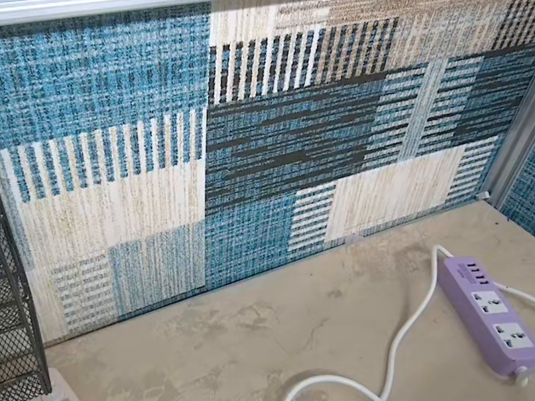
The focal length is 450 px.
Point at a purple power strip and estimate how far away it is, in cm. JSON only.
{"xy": [510, 347], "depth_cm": 52.6}
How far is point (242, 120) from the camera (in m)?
0.501
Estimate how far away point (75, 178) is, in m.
0.440
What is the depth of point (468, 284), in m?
0.597
